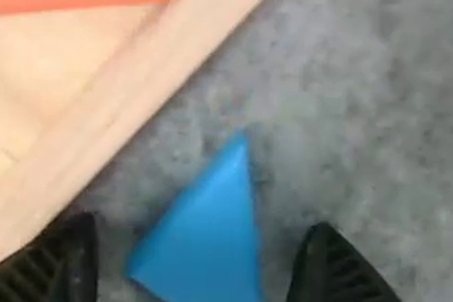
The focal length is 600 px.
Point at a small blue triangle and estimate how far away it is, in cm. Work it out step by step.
Position in the image: (197, 259)
Edges: (130, 256), (258, 248)
Size in pixels = sqrt((258 - 130)**2 + (256 - 248)**2) = 128 px
Real size ~ 2.4 cm
Distance = focal length * real size / size in pixels = 600 * 2.4 / 128 = 11.2 cm
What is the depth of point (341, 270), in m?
0.105
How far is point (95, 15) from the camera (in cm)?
9.8
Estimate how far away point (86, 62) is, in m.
0.100
